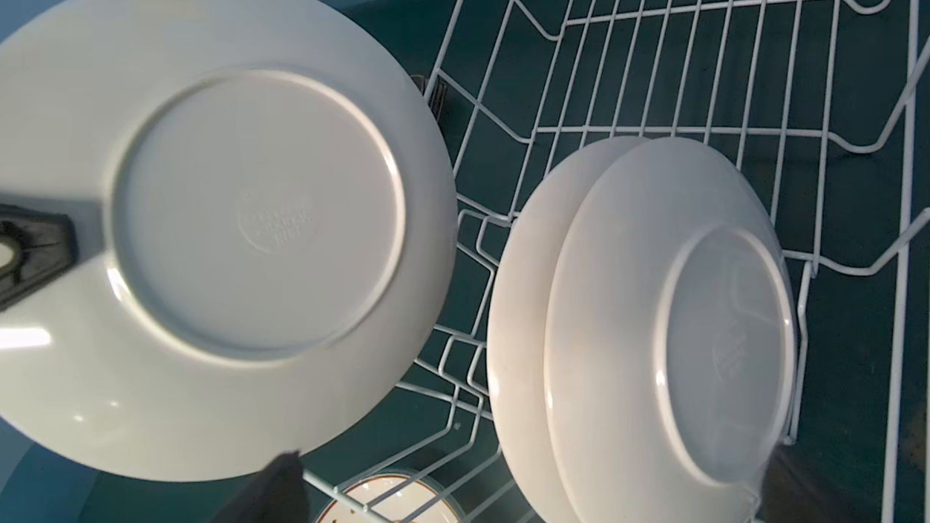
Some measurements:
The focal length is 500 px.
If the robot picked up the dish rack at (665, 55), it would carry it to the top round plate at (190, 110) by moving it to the left in the frame.
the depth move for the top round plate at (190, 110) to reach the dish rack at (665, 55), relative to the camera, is farther
